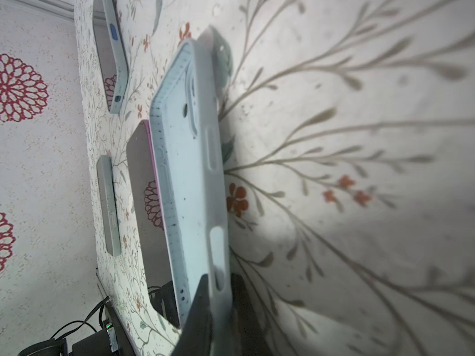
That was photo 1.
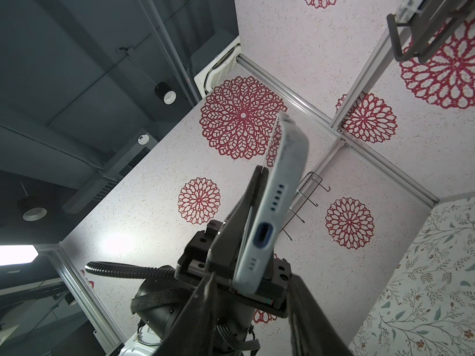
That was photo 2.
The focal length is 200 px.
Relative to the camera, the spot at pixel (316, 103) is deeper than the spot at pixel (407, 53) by 0.452 meters.
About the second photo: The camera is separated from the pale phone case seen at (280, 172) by 0.067 meters.
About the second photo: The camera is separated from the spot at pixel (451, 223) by 0.498 meters.
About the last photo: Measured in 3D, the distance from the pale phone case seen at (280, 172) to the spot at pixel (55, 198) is 3.275 meters.
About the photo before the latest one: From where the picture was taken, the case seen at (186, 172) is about 0.120 meters away.
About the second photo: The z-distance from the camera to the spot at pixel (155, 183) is 0.829 meters.
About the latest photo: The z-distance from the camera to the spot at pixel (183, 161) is 0.839 meters.
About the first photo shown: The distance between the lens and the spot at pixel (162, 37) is 0.138 meters.
